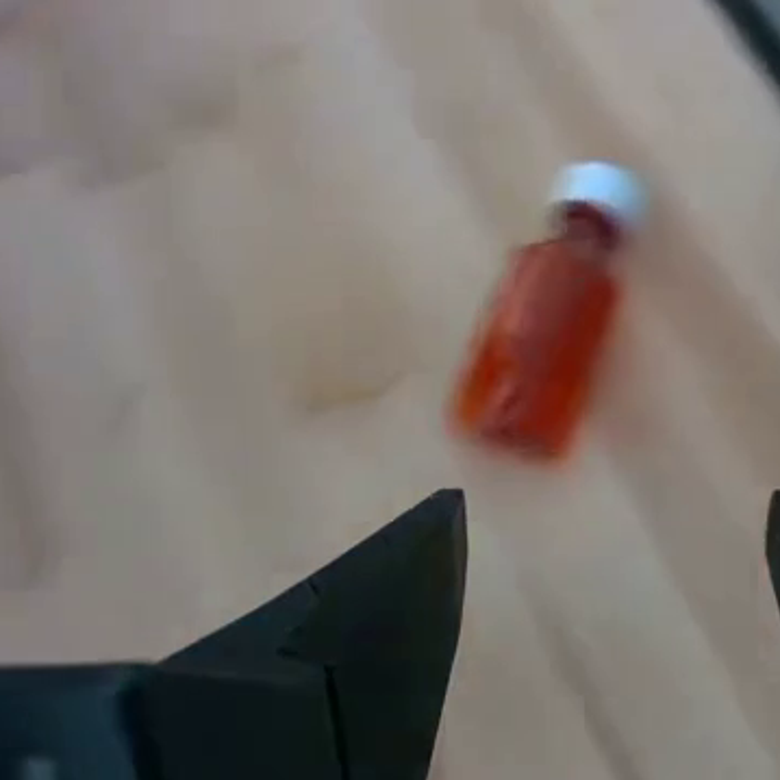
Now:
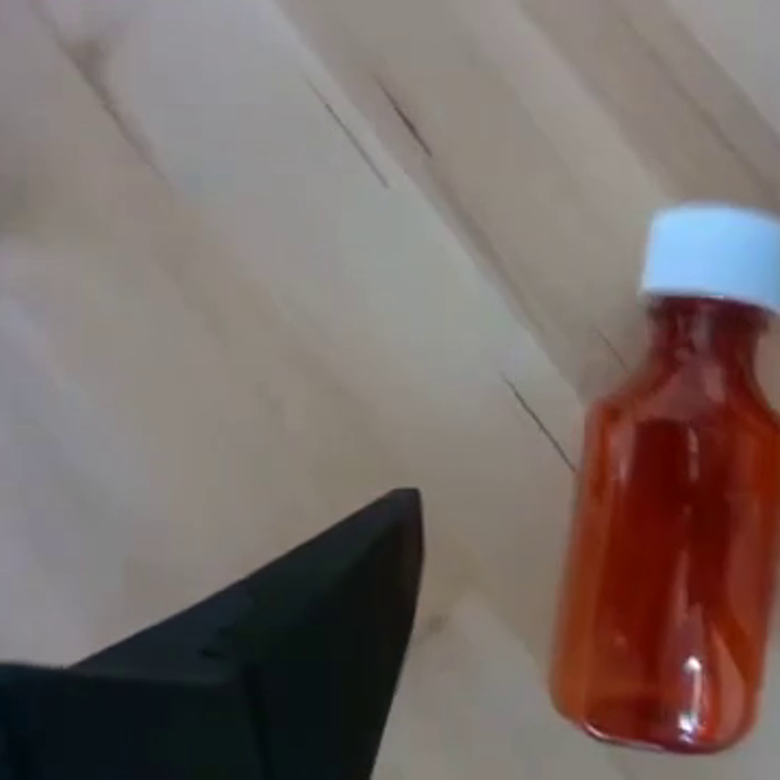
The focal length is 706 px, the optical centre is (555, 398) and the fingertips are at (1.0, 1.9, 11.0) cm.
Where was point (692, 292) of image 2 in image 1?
[583, 201]
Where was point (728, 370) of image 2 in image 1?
[596, 247]
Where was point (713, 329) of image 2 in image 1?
[590, 226]
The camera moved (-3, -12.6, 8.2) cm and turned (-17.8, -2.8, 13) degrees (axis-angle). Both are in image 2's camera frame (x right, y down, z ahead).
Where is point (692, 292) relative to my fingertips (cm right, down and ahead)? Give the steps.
Match in image 1: (583, 201)
Lens distortion: small
Corrected for the turn = (583, 201) rotated by (17.8, 2.8, -13) degrees = (545, -72)
Parallax in y = -72 - 292 = -364 px
Pixels from centre = -72 - 398 = -470 px
Depth = (focal length × move down - pixels from centre × move ahead) / parallax = (706 × (-12.6) - (-470) × 8.2) / (-364) = (-8895.6 - (-3854)) / (-364) = -5041.6 / (-364) = 13.9 cm
Right of the camera = (x - centre x) × depth / focal length = (692 - 555) × 13.9 / 706 = 2.7 cm
Down from the camera = (y - centre y) × depth / focal length = (292 - 398) × 13.9 / 706 = -2.1 cm
Offset = (right, down, depth) - fingertips = (2.7, -2.1, 13.9) - (1.0, 1.9, 11.0) = (1.7, -4.0, 2.9) cm
Between the fingers? no
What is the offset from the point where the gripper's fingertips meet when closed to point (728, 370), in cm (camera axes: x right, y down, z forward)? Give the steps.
Match in image 1: (596, 247)
Lens distortion: small
Corrected for the turn = (596, 247) rotated by (17.8, 2.8, -13) degrees = (571, -17)
Parallax in y = -17 - 370 = -387 px
Pixels from centre = -17 - 398 = -415 px
Depth = (focal length × move down - pixels from centre × move ahead) / parallax = (706 × (-12.6) - (-415) × 8.2) / (-387) = (-8895.6 - (-3403)) / (-387) = -5492.6 / (-387) = 14.2 cm
Right of the camera = (x - centre x) × depth / focal length = (728 - 555) × 14.2 / 706 = 3.5 cm
Down from the camera = (y - centre y) × depth / focal length = (370 - 398) × 14.2 / 706 = -0.6 cm
Offset = (right, down, depth) - fingertips = (3.5, -0.6, 14.2) - (1.0, 1.9, 11.0) = (2.5, -2.5, 3.2) cm
Between the fingers? no
